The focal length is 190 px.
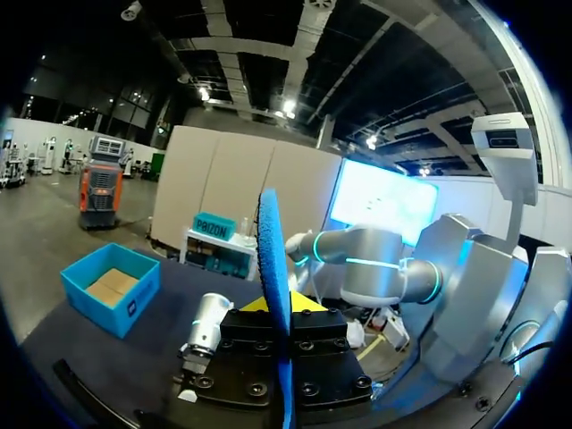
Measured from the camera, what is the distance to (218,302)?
19.23 inches

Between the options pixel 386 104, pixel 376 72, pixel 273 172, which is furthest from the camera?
pixel 386 104

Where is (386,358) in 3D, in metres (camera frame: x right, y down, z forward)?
(1.107, 1.519, 1.406)

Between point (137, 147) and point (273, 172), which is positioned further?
point (137, 147)

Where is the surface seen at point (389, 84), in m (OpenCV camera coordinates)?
(2.580, -3.322, 3.240)

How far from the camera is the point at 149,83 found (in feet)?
13.795

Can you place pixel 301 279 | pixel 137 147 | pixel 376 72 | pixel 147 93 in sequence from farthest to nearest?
pixel 137 147 > pixel 147 93 > pixel 376 72 > pixel 301 279

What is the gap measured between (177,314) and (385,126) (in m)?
6.814

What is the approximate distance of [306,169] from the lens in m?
2.120

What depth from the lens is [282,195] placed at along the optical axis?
2.196 metres

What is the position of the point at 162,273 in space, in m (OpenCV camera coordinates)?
(-0.640, 0.283, 0.810)

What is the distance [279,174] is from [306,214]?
565 mm

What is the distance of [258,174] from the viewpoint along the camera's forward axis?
222.0cm

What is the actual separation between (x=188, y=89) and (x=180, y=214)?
694.4 centimetres

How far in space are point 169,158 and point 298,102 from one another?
512.3 cm

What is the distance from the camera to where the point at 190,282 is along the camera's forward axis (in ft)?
2.763

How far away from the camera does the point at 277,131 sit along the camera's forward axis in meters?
7.044

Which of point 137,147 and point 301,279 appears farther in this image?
point 137,147

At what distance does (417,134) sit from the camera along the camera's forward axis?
455.0 centimetres

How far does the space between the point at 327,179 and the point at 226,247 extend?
132.5 cm

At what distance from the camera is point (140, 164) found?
5.694 metres

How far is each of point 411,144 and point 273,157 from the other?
5.943 metres

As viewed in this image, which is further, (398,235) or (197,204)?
(197,204)
